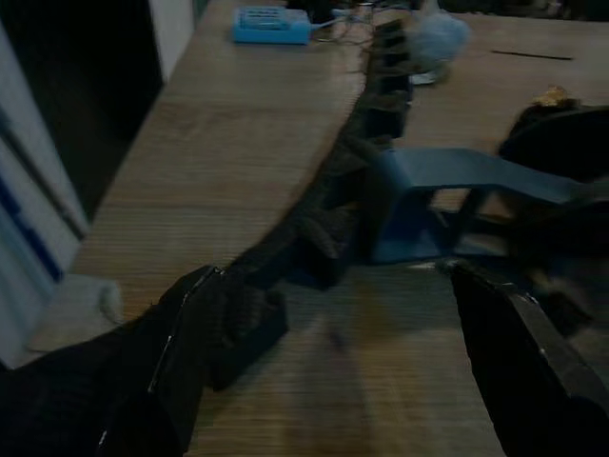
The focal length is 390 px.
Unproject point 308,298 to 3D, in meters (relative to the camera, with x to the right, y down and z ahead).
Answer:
(0.000, 0.030, 0.161)

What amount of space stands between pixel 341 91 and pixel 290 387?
10.10 inches

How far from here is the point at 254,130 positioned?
0.871 feet

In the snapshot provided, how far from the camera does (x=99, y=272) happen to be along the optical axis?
16.4 centimetres

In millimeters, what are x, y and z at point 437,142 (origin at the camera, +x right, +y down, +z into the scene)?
(89, -57, 270)

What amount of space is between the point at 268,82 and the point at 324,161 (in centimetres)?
15.8

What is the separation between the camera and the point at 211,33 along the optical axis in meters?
0.411

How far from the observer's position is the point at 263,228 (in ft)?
0.630

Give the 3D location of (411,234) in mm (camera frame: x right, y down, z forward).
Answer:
(48, 4, 184)

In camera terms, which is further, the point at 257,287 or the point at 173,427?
the point at 257,287

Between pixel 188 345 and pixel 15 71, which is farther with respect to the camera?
pixel 15 71

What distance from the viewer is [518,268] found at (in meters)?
0.179

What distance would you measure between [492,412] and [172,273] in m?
0.129

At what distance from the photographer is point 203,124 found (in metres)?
0.267

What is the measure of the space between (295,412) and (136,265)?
0.304 ft

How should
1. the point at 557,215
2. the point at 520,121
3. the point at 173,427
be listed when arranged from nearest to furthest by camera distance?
the point at 173,427
the point at 557,215
the point at 520,121

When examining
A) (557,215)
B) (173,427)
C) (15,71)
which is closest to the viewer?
(173,427)

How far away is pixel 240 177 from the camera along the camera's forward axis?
223 mm

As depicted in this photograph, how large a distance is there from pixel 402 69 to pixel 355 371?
22.7 cm

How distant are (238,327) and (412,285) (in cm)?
8.3

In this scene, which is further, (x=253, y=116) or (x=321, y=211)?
(x=253, y=116)

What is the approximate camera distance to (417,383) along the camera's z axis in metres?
0.138

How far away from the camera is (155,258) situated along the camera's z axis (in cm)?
17.2
